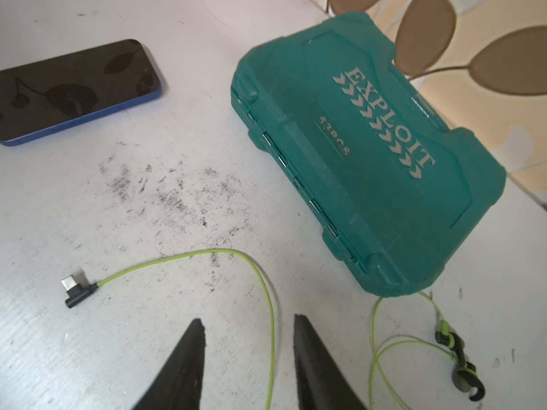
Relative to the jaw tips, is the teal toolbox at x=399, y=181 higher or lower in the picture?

Higher.

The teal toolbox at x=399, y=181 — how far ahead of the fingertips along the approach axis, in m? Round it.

~0.13 m.

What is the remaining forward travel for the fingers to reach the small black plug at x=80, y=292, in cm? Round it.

~6 cm.

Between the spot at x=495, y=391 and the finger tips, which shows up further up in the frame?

The finger tips.

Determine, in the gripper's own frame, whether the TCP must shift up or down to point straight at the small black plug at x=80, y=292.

Down.

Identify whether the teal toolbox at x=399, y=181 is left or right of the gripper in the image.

Right.

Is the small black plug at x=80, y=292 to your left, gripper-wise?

Yes.

